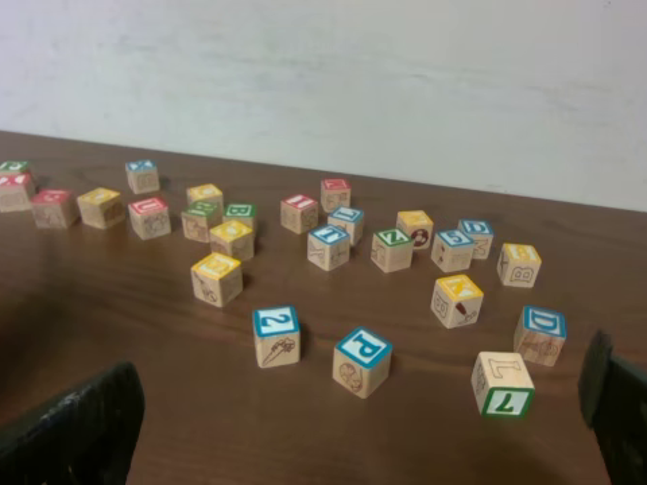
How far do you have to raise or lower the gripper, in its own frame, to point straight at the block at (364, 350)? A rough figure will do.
down: 12 cm
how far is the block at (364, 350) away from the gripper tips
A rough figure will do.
about 20 cm
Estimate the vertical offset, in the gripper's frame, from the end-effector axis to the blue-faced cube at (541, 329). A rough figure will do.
down: 12 cm
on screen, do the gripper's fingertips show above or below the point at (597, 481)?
above
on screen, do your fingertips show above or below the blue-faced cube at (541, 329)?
below
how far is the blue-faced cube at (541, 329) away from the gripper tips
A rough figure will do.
about 27 cm
